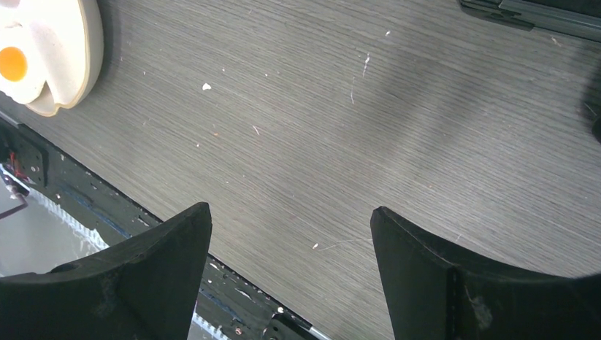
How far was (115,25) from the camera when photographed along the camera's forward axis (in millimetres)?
327

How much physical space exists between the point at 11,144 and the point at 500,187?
2.136 ft

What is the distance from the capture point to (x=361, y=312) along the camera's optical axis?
0.308 metres

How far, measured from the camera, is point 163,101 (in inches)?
13.04

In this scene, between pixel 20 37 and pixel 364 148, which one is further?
pixel 20 37

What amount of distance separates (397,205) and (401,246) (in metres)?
0.156

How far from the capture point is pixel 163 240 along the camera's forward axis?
0.097 metres

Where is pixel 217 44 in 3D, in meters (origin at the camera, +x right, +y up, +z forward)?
(-0.074, 0.111, 0.281)

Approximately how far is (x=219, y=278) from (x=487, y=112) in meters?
0.332

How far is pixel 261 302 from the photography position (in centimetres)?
36.5

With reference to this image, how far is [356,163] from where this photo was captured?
26.1 centimetres

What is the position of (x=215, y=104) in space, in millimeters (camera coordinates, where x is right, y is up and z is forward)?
(-82, 63, 304)

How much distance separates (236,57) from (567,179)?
0.858 feet

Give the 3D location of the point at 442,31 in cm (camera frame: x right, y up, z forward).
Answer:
(9.2, 9.0, 20.6)

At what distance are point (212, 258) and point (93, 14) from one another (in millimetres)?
287

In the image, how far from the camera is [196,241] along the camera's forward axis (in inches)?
4.99

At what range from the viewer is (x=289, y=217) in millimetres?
309

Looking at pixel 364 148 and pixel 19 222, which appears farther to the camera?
pixel 19 222

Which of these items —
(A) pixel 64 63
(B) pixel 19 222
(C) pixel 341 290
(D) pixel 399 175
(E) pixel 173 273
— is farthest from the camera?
(B) pixel 19 222

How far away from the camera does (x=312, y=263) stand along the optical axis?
315 millimetres

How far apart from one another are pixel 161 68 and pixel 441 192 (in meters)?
0.286

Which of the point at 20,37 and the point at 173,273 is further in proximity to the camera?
the point at 20,37

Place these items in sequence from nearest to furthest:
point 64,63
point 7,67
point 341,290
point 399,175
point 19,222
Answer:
point 399,175 < point 341,290 < point 64,63 < point 7,67 < point 19,222
